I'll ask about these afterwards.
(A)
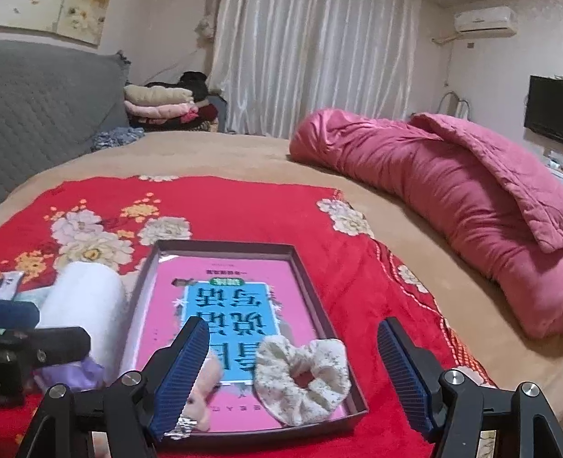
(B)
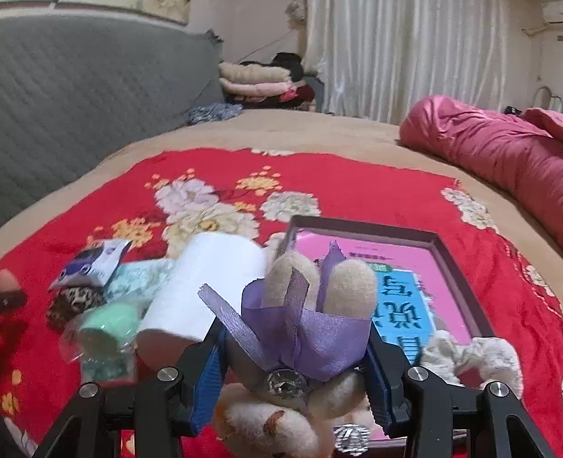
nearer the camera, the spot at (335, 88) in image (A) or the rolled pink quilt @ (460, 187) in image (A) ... The rolled pink quilt @ (460, 187) in image (A).
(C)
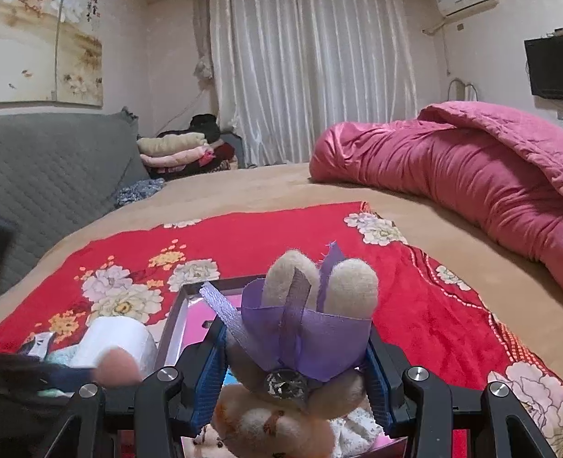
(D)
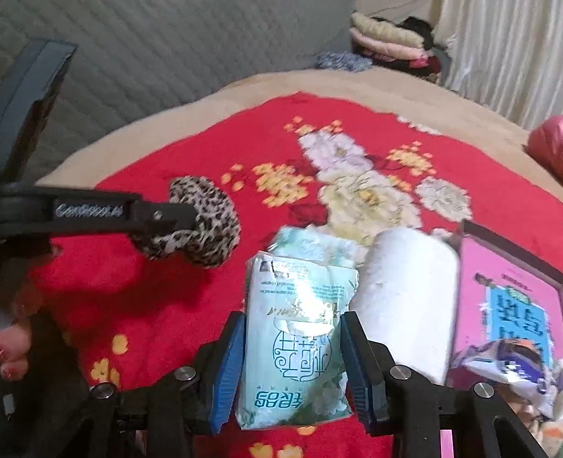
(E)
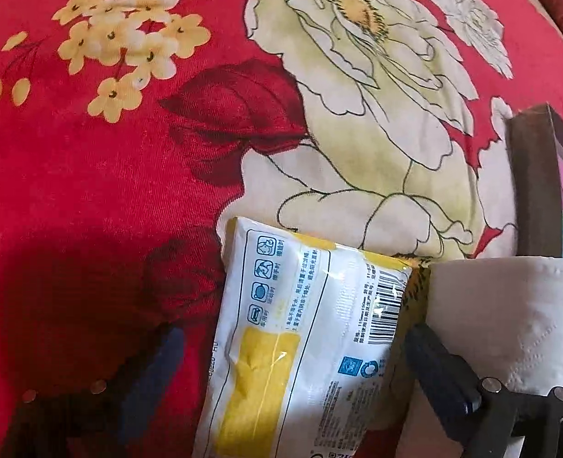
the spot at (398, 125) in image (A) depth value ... 1183 mm.
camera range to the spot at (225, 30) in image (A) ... 2245 mm.
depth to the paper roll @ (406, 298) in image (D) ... 172 mm.
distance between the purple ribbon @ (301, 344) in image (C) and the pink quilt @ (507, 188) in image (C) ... 584 mm.
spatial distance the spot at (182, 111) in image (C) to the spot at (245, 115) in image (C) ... 688 mm.
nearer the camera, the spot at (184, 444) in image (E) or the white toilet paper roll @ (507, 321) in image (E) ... The white toilet paper roll @ (507, 321) in image (E).
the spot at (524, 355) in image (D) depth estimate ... 143 mm.
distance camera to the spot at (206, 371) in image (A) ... 221 mm.
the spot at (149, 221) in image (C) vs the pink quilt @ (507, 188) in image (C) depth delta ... 472 mm.
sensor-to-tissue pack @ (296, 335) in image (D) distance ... 107 mm.
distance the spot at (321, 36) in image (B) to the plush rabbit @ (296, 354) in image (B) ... 2894 mm.
